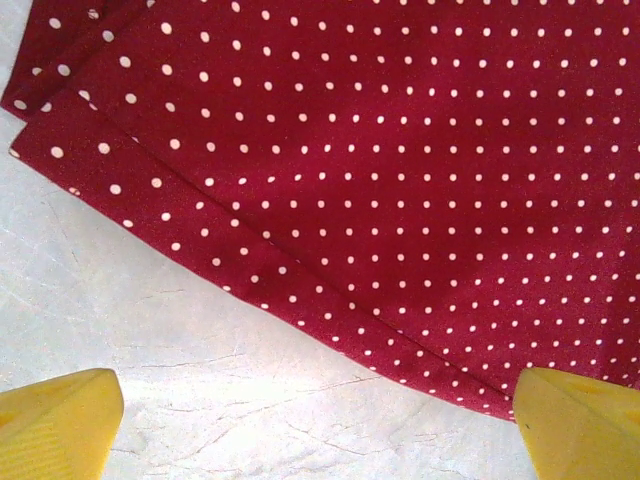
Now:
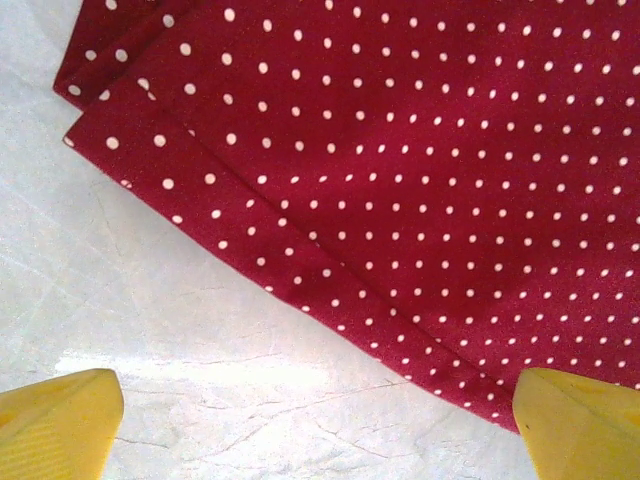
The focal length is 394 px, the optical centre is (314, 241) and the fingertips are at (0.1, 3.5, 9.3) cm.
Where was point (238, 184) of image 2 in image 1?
[186, 187]
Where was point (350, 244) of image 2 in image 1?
[304, 241]
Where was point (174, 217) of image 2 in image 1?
[124, 221]
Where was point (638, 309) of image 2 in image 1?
[587, 289]
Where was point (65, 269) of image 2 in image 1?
[22, 278]
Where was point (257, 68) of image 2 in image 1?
[198, 77]
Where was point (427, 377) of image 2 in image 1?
[391, 367]
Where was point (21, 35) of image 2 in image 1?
out of view
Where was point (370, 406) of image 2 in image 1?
[339, 402]
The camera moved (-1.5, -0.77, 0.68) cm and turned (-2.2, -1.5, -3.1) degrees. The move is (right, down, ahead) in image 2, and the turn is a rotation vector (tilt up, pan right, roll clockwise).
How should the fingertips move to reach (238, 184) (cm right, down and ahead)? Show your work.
Same point in image 1: (186, 187)
Lens distortion: small
Corrected for the turn = (186, 187) rotated by (2.2, 1.5, 3.1) degrees = (200, 165)
Shift in x = 200 - 238 = -38 px
Pixels from centre = 200 - 314 = -114 px
Depth = (focal length × move right - pixels from centre × move ahead) / shift = (394 × (-1.5) - (-114) × 0.68) / (-38) = (-591 - (-77.52)) / (-38) = -513.48 / (-38) = 13.5 cm
Right of the camera = (x - centre x) × depth / focal length = (238 - 314) × 13.5 / 394 = -2.6 cm
Down from the camera = (y - centre y) × depth / focal length = (184 - 241) × 13.5 / 394 = -2.0 cm
From the fingertips = (right, down, depth) - fingertips = (-2.6, -2.0, 13.5) - (0.1, 3.5, 9.3) = (-2.7, -5.5, 4.2) cm
Would the fingertips close on that exact spot? no
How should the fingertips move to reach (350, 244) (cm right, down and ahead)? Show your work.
Same point in image 1: (304, 241)
Lens distortion: small
Corrected for the turn = (304, 241) rotated by (2.2, 1.5, 3.1) degrees = (315, 226)
Shift in x = 315 - 350 = -35 px
Pixels from centre = 315 - 314 = 1 px
Depth = (focal length × move right - pixels from centre × move ahead) / shift = (394 × (-1.5) - 1 × 0.68) / (-35) = (-591 - 0.68) / (-35) = -591.68 / (-35) = 16.9 cm
Right of the camera = (x - centre x) × depth / focal length = (350 - 314) × 16.9 / 394 = 1.5 cm
Down from the camera = (y - centre y) × depth / focal length = (244 - 241) × 16.9 / 394 = 0.1 cm
From the fingertips = (right, down, depth) - fingertips = (1.5, 0.1, 16.9) - (0.1, 3.5, 9.3) = (1.4, -3.4, 7.6) cm
Would the fingertips close on that exact spot? no
